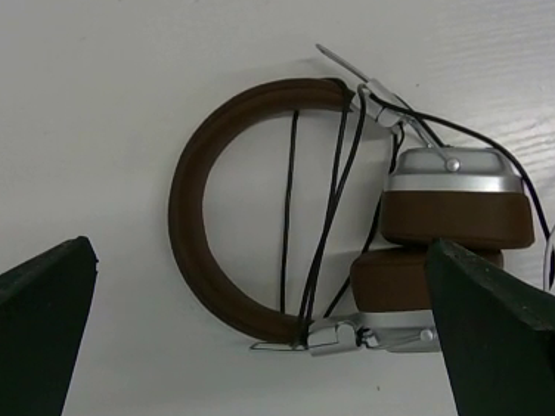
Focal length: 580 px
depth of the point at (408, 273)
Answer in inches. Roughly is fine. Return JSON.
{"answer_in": 10}

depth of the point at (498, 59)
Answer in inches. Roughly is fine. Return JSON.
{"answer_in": 13}

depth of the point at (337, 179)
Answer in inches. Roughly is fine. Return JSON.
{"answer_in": 13}

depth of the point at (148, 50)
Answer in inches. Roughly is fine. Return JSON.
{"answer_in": 14}

